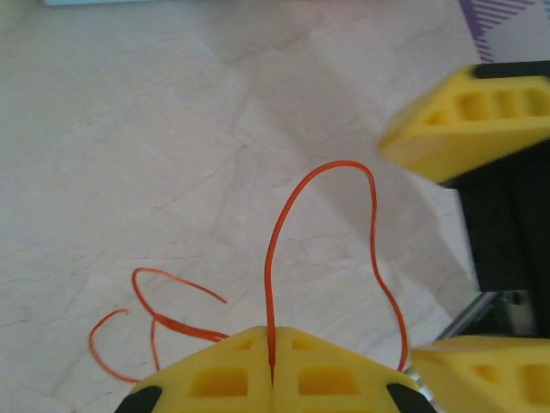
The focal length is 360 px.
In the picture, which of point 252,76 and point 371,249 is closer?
point 252,76

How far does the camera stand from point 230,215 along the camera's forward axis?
307mm

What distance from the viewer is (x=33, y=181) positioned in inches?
9.31

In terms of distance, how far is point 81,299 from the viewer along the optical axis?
0.239 meters

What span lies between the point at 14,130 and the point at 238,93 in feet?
0.592

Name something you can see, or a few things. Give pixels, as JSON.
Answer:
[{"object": "thin red wire", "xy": [297, 188]}]

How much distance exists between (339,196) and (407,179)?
114 mm

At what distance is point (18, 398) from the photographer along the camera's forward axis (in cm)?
21.3

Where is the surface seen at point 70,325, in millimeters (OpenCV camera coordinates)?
(-137, 80, 233)

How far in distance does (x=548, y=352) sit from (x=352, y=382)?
0.219ft

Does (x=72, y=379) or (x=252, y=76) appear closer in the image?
(x=72, y=379)

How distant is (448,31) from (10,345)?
64.7 centimetres

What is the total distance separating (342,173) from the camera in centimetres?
38.2

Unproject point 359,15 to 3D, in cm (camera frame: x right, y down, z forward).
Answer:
(10.4, -23.5, 44.2)

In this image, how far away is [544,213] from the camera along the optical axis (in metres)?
0.144

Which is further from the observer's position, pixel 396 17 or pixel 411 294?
pixel 396 17

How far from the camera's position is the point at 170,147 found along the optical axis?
0.290 meters

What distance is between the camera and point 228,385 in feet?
0.238
